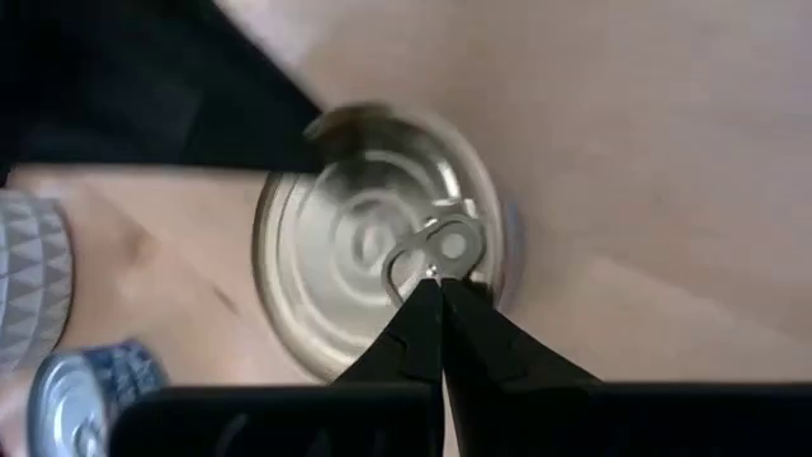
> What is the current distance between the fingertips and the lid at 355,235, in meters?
0.047 m
